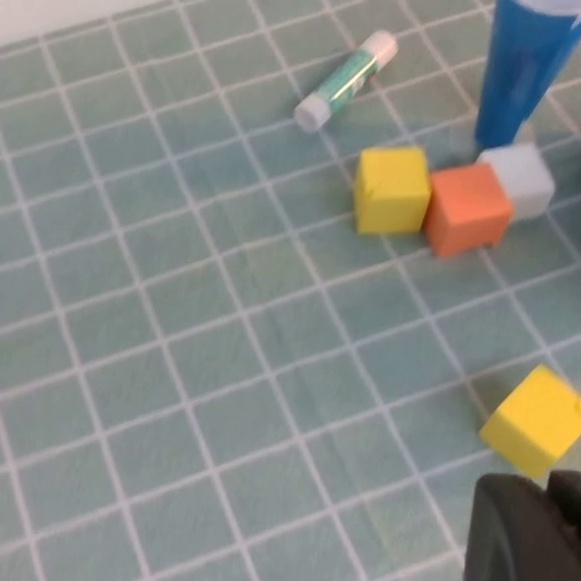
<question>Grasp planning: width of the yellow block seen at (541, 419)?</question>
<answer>My estimate is 2.0 inches.</answer>
